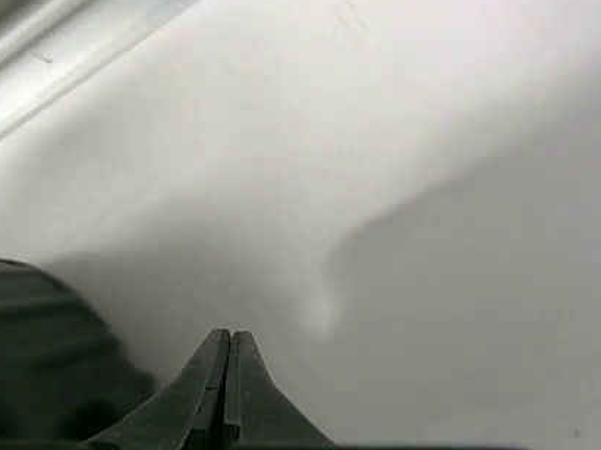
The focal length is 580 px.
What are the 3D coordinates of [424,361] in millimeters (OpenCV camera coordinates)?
(47, 52, 219)

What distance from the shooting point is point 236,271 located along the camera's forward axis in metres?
0.234

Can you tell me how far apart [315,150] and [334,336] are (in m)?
0.073

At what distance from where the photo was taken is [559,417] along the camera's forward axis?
20.9 cm

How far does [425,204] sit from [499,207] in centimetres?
2.6

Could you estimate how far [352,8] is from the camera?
0.226 meters

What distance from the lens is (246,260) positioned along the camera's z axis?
0.765 ft

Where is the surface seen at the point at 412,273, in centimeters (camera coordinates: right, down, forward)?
(4.2, 1.8, 22.0)

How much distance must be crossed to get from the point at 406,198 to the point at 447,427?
0.088 metres

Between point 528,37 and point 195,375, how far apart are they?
0.572 feet

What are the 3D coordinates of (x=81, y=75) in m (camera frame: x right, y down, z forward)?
(-0.097, -0.066, 0.251)

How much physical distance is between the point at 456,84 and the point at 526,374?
10.8 cm

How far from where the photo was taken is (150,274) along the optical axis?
24.2 centimetres

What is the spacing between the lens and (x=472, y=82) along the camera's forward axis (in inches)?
8.55

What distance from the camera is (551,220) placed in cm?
21.1

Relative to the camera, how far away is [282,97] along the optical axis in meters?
0.231

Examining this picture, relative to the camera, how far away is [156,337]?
241mm

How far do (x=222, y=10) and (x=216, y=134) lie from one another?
0.050 m
